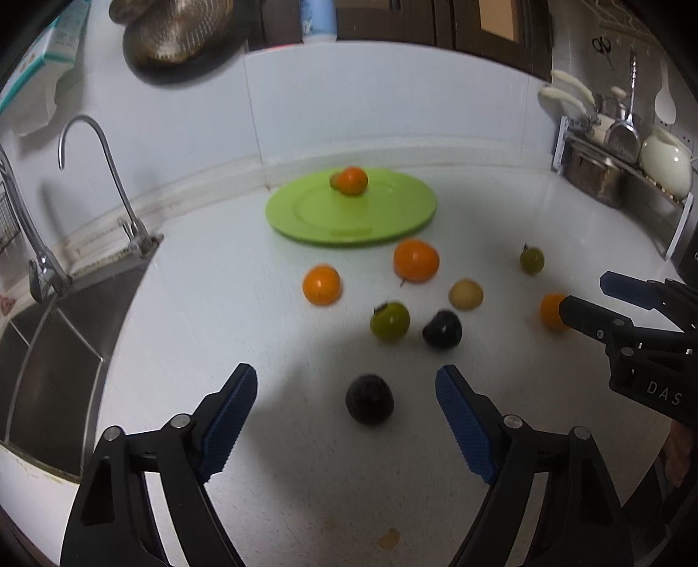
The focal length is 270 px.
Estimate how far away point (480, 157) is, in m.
0.462
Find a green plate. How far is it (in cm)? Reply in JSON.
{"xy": [398, 203], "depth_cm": 32.9}
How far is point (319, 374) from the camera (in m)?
0.176
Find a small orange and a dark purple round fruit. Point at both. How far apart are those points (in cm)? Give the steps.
Small orange: at (321, 282), depth ≈ 20.4 cm
Dark purple round fruit: at (369, 396), depth ≈ 13.8 cm
Offset in the image plane ≈ 7.2 cm
Depth offset = 20.4 - 13.8 = 6.6 cm
Straight-line distance = sqrt(offset in the image plane^2 + depth offset^2) = sqrt(7.2^2 + 6.6^2) = 9.8 cm
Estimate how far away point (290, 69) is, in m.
0.300
